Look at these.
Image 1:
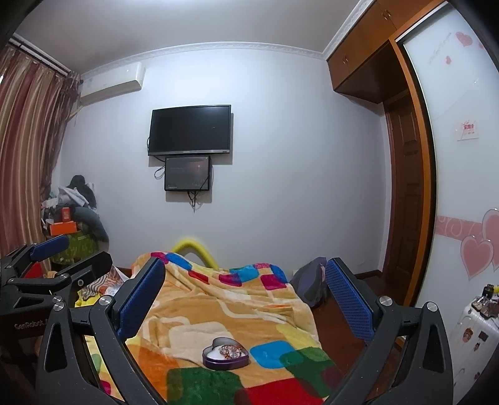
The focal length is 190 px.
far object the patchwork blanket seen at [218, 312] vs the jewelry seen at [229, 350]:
the patchwork blanket
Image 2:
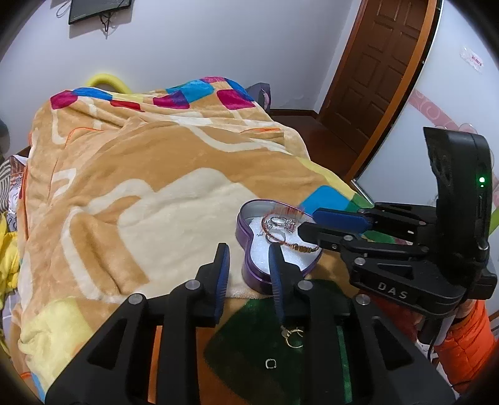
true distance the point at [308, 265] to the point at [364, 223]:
0.06 metres
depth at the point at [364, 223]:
0.15 metres
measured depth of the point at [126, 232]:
0.18 metres
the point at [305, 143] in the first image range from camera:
1.63 metres
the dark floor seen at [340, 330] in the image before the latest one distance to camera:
1.05 metres
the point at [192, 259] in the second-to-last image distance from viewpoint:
1.62 metres
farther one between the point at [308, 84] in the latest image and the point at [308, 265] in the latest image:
the point at [308, 84] in the latest image
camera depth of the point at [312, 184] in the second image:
0.29 metres
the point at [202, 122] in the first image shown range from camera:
1.50 metres
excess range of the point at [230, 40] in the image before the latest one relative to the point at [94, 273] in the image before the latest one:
1.36 metres
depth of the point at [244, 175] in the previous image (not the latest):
1.62 metres
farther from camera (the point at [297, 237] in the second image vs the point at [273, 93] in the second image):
the point at [273, 93] in the second image
